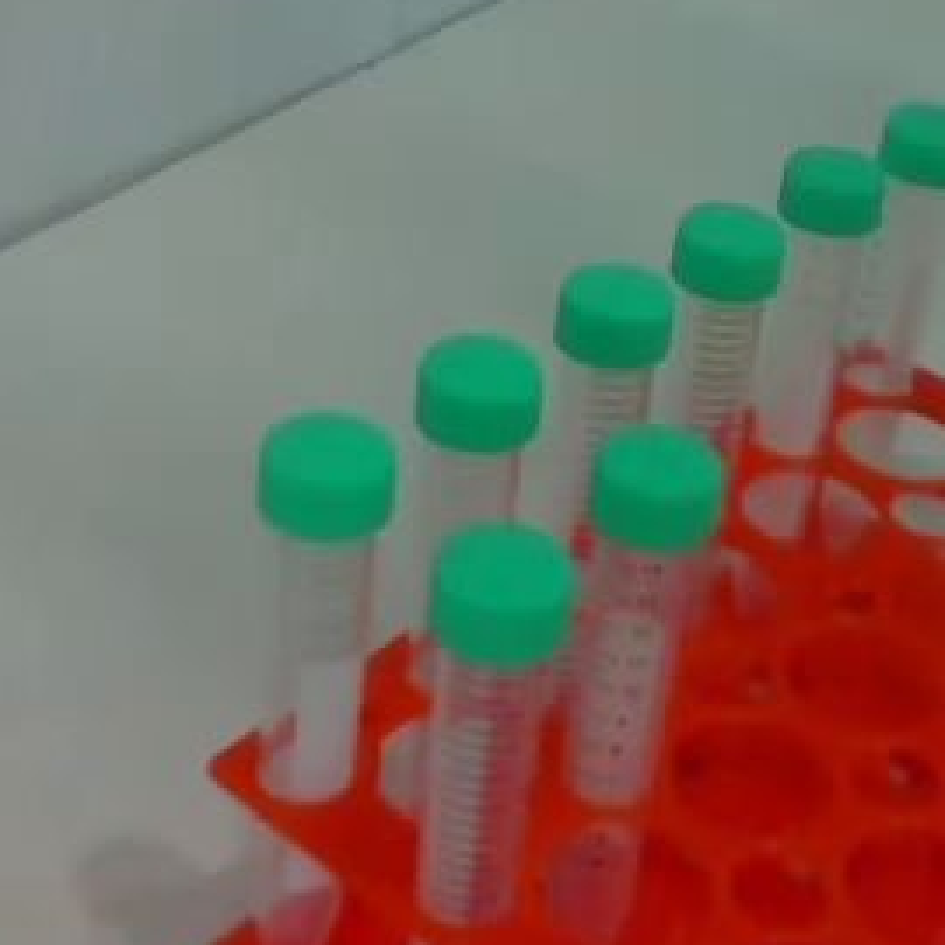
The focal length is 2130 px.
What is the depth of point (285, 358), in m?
0.54
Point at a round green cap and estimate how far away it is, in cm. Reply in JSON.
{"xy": [505, 582], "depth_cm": 29.1}
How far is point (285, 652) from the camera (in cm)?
32.5
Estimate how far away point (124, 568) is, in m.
0.47
